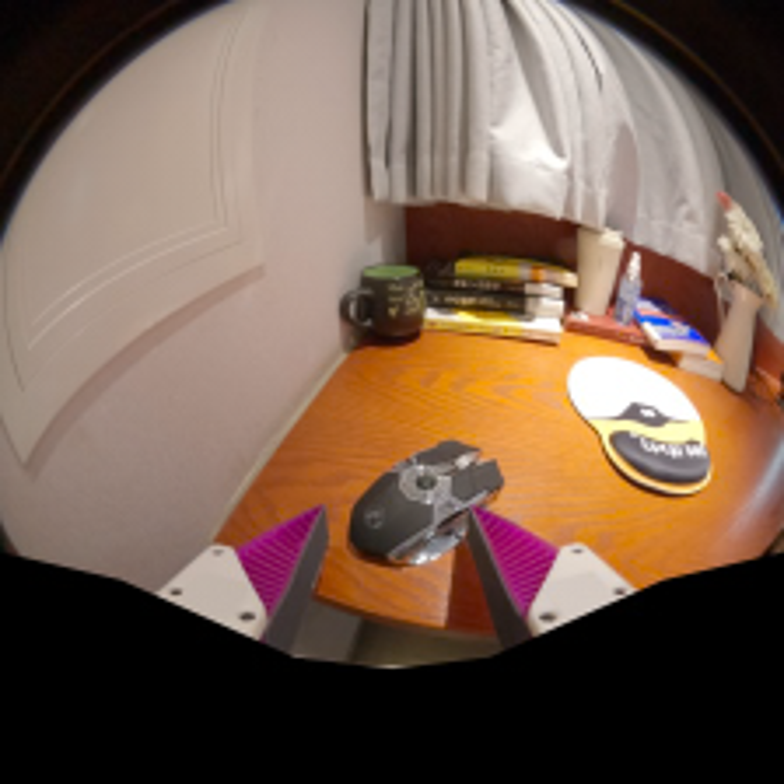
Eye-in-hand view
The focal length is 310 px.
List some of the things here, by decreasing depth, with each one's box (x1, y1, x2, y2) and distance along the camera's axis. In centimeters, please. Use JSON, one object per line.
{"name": "book", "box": [424, 266, 528, 294], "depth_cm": 46.7}
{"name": "book", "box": [424, 287, 564, 318], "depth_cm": 46.4}
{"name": "book", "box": [424, 256, 578, 287], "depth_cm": 45.9}
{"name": "book", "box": [424, 308, 564, 343], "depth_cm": 44.2}
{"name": "book", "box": [564, 308, 648, 346], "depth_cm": 43.2}
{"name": "clear spray bottle", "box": [612, 252, 640, 326], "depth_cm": 38.8}
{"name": "dark green mug", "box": [340, 266, 427, 340], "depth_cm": 38.1}
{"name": "white cup", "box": [574, 228, 623, 315], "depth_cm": 38.0}
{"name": "black computer mouse", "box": [350, 441, 504, 564], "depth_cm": 18.8}

